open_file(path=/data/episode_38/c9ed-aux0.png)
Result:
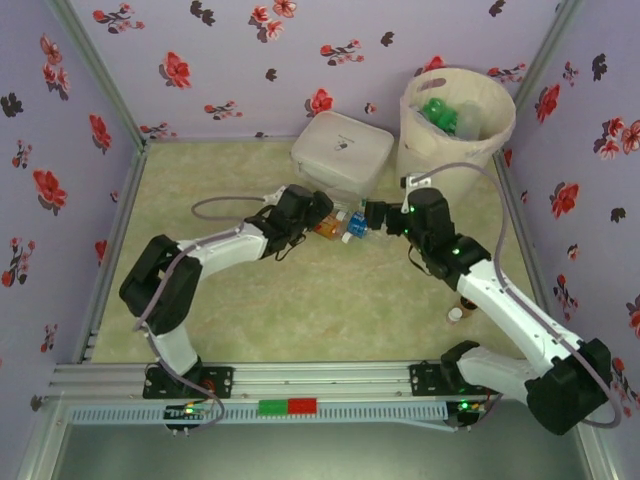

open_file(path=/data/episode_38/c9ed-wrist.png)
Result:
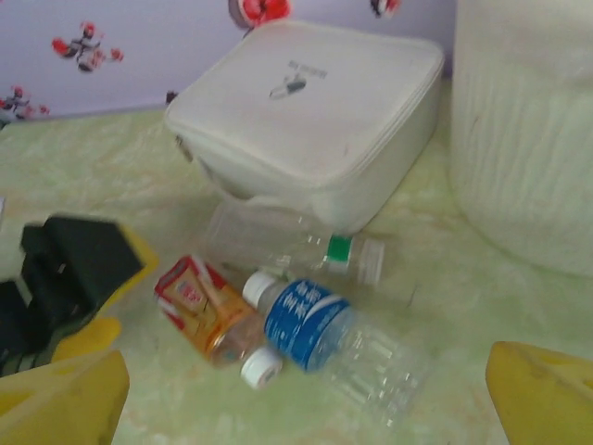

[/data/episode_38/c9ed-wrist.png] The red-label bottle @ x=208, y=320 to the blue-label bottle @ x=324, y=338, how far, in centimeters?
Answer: 9.6 centimeters
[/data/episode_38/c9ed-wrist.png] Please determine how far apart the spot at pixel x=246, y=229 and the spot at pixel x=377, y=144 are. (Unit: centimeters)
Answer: 14.2 centimeters
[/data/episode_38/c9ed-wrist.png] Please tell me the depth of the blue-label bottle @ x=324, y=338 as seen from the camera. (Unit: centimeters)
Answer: 26.5 centimeters
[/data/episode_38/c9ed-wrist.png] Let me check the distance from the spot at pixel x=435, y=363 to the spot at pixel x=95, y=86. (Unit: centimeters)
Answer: 66.5 centimeters
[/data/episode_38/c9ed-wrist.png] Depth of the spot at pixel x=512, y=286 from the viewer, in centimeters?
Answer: 30.9 centimeters
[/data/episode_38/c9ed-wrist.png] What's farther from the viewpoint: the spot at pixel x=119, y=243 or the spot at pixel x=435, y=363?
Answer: The spot at pixel x=435, y=363
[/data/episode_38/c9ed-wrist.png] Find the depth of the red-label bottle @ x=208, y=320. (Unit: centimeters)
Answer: 29.2 centimeters
